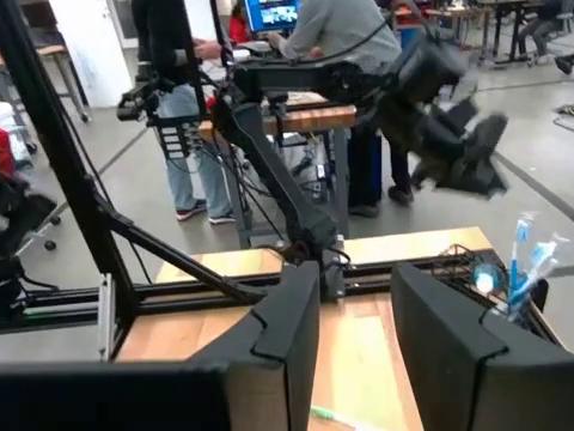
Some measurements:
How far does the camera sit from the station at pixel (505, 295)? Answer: 0.62 meters
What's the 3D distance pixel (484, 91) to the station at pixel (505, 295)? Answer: 4.93 meters
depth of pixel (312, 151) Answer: 2.96 meters
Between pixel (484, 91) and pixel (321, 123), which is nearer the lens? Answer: pixel (321, 123)
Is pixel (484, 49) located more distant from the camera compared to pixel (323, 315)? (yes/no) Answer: yes
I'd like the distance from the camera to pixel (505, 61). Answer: 5.49 meters
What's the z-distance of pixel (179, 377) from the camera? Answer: 0.04 meters
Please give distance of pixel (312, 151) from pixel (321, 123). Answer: 1.12 meters
